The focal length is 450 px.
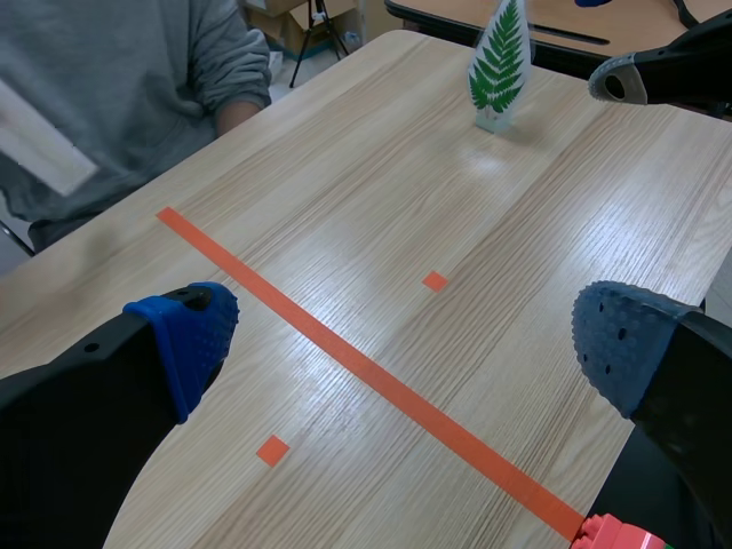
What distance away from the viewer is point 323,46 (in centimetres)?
249.4

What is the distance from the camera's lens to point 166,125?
0.754 metres

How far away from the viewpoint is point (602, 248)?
45.5cm

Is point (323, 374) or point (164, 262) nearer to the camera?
point (323, 374)

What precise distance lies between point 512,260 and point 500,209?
74 millimetres

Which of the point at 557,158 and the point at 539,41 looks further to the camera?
the point at 539,41

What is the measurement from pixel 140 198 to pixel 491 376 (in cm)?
47.8

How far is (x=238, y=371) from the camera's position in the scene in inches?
16.13

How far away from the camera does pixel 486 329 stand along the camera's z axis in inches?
16.23

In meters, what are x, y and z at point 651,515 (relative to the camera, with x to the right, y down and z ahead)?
(0.196, 0.161, 0.310)

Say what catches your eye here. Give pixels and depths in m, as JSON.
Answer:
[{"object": "fern card", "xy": [500, 57], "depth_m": 0.533}]

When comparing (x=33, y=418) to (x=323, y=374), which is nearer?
(x=33, y=418)

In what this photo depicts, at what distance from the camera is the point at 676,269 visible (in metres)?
0.431

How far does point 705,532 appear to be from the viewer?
0.301 meters

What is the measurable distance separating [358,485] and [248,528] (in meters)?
0.086

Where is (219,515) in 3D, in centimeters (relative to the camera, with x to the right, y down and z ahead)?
(-11.4, 17.5, 33.7)

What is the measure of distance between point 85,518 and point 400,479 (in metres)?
0.300

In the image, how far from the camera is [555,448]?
13.52 inches
